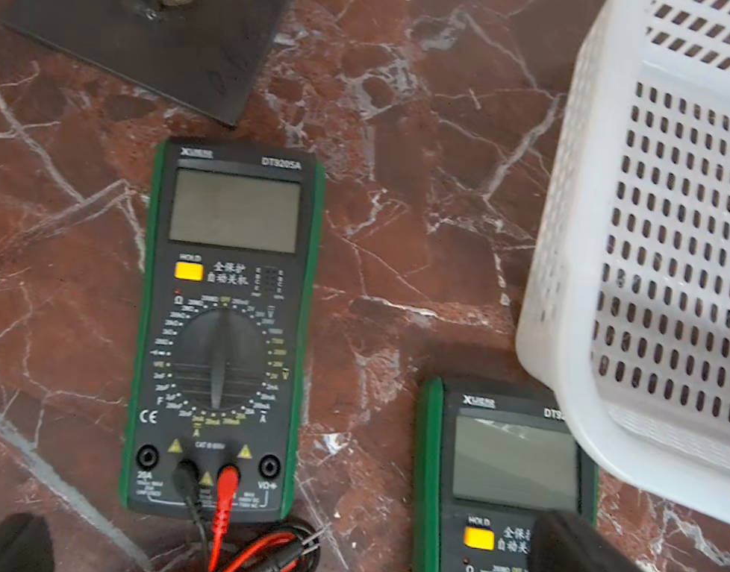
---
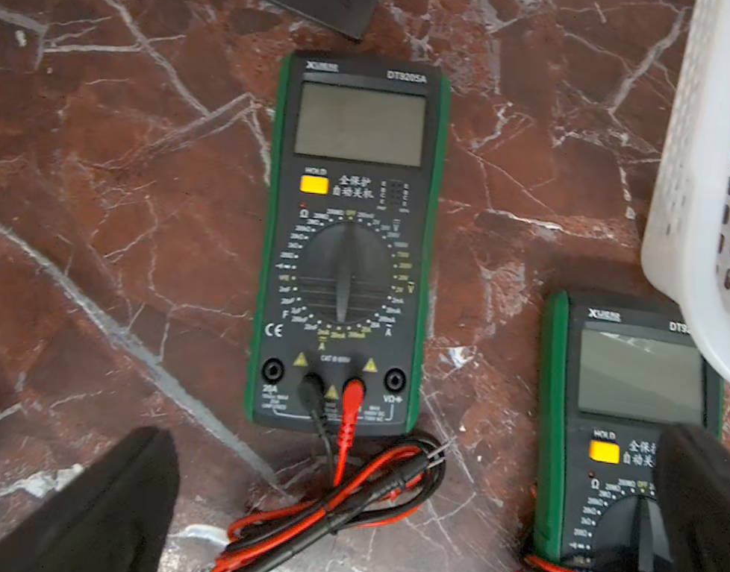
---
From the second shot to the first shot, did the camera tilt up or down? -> Up.
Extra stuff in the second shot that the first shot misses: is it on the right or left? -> Left.
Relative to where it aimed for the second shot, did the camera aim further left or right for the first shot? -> Right.
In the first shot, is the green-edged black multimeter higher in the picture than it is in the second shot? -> No.
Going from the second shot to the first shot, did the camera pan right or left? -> Right.
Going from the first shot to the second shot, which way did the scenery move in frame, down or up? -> Up.
